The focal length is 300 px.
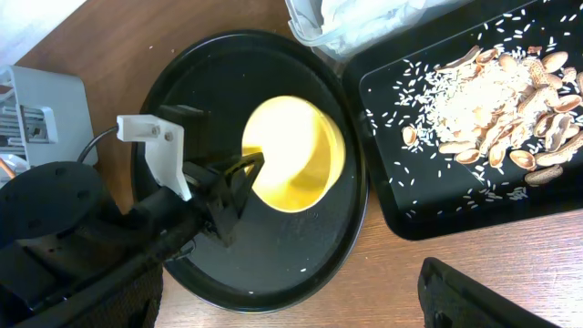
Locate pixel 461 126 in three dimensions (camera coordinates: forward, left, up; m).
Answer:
(0.285, -0.167, 0.036)

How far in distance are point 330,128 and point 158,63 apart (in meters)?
0.316

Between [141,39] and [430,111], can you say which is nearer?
[430,111]

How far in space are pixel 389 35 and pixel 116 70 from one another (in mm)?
451

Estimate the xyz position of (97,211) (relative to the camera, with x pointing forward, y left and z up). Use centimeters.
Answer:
(18.0, 11.8, -3.0)

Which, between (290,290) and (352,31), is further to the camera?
(290,290)

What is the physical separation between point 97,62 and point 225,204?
1.424 feet

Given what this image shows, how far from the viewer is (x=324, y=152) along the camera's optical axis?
1.049 feet

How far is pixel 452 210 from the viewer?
0.293 m

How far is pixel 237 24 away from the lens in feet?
1.303

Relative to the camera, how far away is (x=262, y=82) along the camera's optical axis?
0.377 metres

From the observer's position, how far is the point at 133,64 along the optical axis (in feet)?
1.592

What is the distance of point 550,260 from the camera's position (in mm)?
264

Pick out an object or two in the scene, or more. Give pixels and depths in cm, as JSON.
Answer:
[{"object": "yellow bowl", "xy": [296, 149], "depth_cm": 33.4}, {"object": "round tray", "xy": [301, 264], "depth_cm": 36.2}]

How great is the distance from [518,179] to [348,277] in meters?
0.198

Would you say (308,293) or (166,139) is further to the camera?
(308,293)

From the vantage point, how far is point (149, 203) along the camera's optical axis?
0.839 feet

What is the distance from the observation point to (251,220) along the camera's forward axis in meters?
0.391
